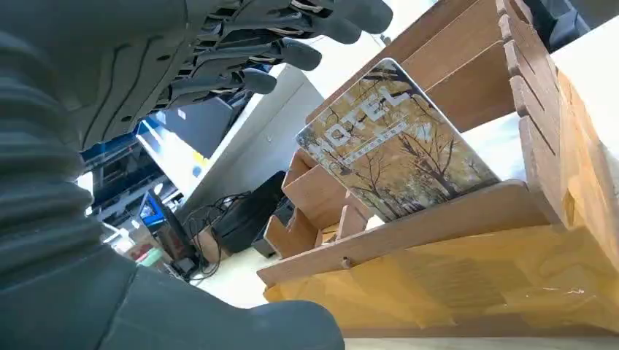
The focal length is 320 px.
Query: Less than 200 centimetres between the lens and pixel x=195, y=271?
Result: Yep.
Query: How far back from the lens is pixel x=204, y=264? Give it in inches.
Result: 45.4 inches.
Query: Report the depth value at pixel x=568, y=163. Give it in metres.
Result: 0.122 metres.
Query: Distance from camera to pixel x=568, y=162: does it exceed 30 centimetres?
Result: Nope.
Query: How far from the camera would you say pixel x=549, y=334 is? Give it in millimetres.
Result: 127 millimetres.
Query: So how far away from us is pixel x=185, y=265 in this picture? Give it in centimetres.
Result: 118.4 centimetres.
